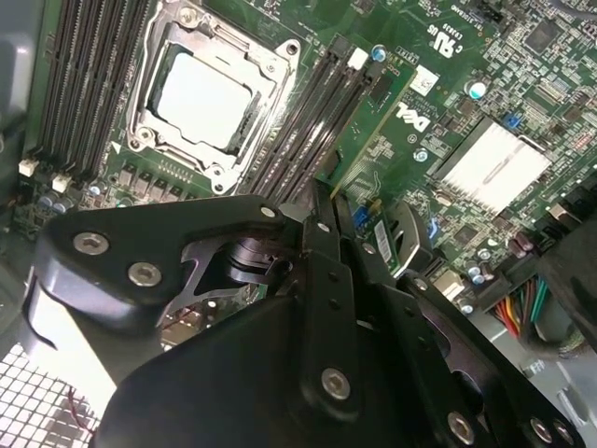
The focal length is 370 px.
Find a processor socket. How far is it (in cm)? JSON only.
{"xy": [212, 91], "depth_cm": 19.6}
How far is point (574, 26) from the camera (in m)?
0.17
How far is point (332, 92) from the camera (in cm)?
19.7
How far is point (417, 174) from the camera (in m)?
0.22
